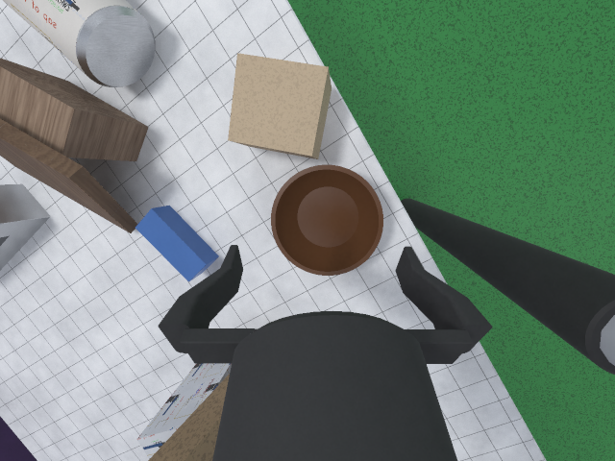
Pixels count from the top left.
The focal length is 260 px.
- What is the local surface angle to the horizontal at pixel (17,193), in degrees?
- roughly 90 deg
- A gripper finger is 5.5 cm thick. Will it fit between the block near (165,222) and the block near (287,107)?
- yes
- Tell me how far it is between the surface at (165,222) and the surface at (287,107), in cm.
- roughly 17.5 cm
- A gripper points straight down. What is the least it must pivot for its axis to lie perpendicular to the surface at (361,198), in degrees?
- roughly 56 deg
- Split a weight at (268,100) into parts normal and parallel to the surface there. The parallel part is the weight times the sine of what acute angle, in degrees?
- roughly 0 deg
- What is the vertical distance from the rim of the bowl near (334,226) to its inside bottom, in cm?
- roughly 2.9 cm
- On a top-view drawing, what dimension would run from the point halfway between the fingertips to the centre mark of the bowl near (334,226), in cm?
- roughly 0.5 cm
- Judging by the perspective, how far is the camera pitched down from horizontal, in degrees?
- roughly 76 deg
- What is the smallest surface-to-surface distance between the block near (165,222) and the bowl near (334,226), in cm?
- roughly 8.4 cm
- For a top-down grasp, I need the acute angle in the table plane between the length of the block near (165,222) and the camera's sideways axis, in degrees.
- roughly 46 deg
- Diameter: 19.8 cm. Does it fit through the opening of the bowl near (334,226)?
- no
